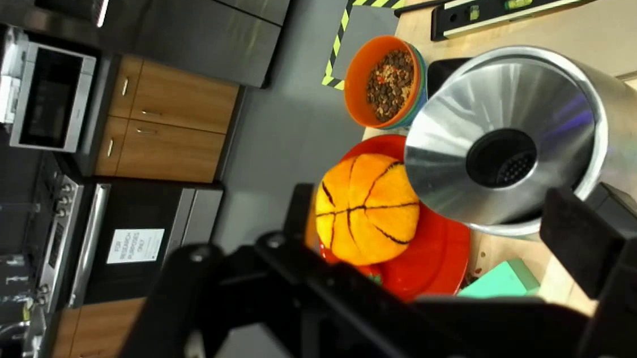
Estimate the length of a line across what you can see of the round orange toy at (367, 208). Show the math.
Physical size ≈ 13.8 cm
Opposite edges: (367, 154), (367, 264)
Size in pixels = 264 - 154 = 110 px
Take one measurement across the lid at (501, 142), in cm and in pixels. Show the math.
Physical size ≈ 10.5 cm
Opposite edges: (441, 214), (562, 71)
Size in pixels = √((562 - 441)² + (214 - 71)²) = 187 px
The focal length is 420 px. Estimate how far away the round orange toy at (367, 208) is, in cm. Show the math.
Depth = focal length × physical size / size in pixels = 420 × 13.8 / 110 = 52.7 cm
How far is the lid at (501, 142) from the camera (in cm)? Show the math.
Depth = focal length × physical size / size in pixels = 420 × 10.5 / 187 = 23.6 cm
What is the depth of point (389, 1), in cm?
192.5
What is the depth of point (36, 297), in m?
2.43
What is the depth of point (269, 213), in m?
2.40
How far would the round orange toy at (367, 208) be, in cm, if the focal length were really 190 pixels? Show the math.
Depth = focal length × physical size / size in pixels = 190 × 13.8 / 110 = 23.8 cm
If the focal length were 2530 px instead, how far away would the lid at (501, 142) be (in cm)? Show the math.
Depth = focal length × physical size / size in pixels = 2530 × 10.5 / 187 = 142.1 cm
